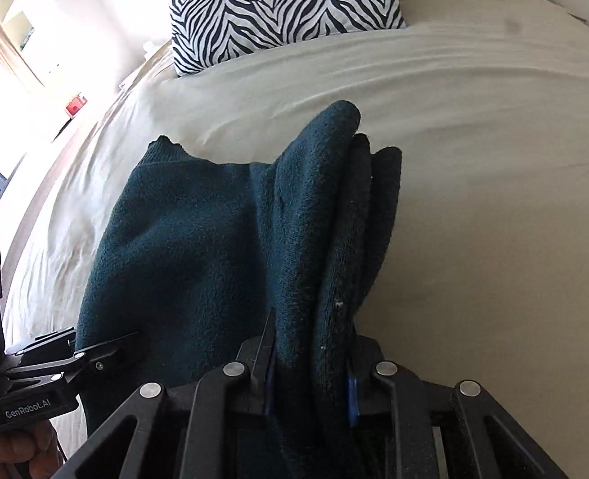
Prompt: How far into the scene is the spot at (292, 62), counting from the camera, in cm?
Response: 39.8 centimetres

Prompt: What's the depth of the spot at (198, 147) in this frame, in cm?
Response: 32.8 centimetres

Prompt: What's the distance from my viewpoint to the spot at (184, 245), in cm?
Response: 15.4 centimetres

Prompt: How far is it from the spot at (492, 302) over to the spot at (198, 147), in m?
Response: 0.351 metres

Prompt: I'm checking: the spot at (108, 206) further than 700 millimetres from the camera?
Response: Nope

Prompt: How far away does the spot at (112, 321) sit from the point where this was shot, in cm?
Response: 13.5 centimetres

